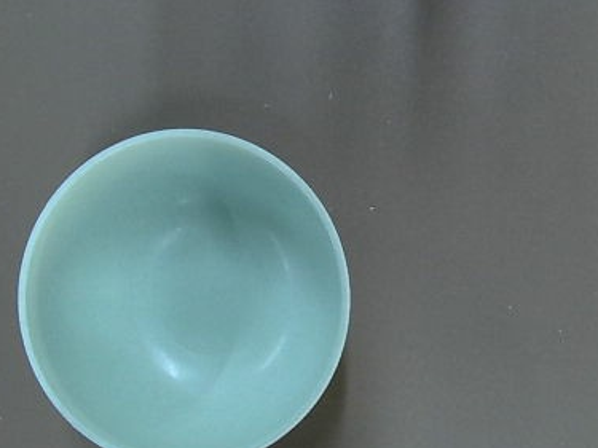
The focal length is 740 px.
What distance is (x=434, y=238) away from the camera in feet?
1.077

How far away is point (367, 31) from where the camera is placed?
33.9 cm

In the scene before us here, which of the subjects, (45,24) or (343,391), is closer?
(343,391)

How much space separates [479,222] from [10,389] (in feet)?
0.745

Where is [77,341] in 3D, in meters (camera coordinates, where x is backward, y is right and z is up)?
(-0.295, -0.089, -0.048)

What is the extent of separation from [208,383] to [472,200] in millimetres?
141

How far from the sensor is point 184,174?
0.308 m

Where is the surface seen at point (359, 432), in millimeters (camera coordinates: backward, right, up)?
(-323, 27, -93)

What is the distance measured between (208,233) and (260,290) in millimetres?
33

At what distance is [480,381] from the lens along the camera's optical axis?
0.320 meters

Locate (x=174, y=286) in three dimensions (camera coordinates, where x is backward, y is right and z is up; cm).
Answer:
(-31.5, -5.3, -2.7)

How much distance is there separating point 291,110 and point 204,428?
146mm

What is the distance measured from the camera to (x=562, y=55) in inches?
12.89

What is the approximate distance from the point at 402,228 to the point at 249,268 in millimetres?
72

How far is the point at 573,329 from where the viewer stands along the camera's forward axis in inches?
12.52

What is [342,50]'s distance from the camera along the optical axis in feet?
1.115

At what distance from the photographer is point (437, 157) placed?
1.086 ft

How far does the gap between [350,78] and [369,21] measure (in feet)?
0.089

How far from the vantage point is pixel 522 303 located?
321 mm

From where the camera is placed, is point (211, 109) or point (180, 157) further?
point (211, 109)
